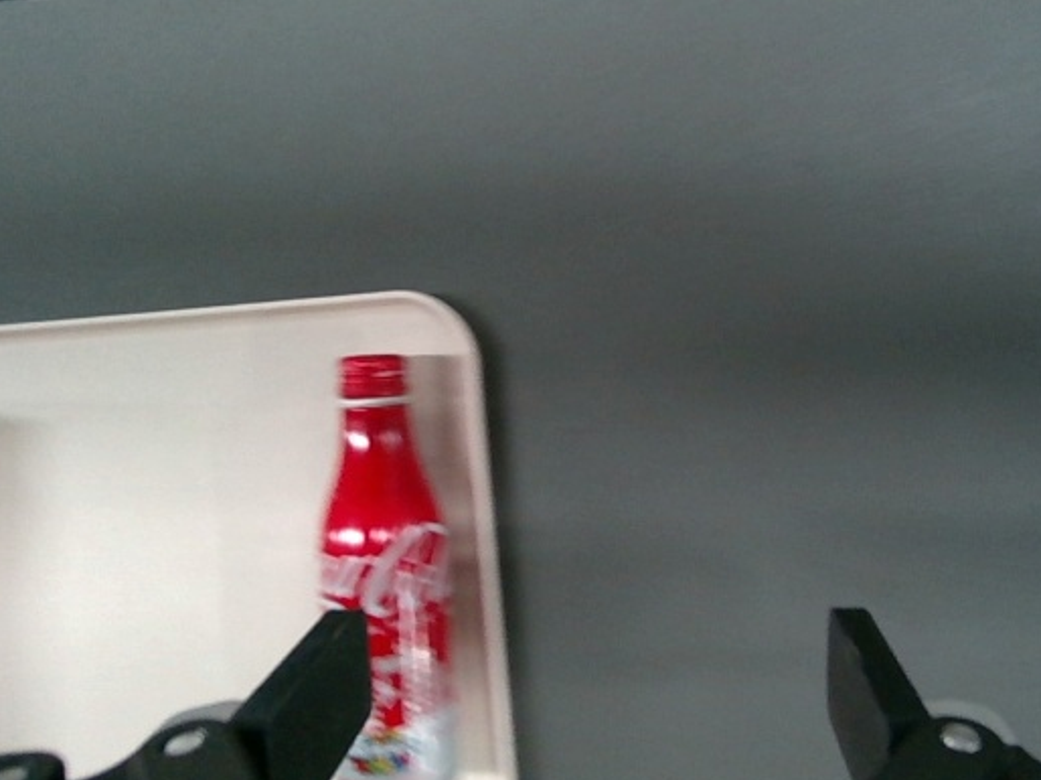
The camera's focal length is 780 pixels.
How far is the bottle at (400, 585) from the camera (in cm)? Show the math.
True size ≈ 4.9 cm
Edges: (322, 587), (448, 584)
Size in the image = sqrt((448 - 322)^2 + (587 - 584)^2) = 126 px
Depth = focal length * true size / size in the image = 780 * 4.9 / 126 = 30.3 cm
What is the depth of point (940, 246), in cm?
33.3
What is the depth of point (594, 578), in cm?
35.2
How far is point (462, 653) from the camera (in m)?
0.36
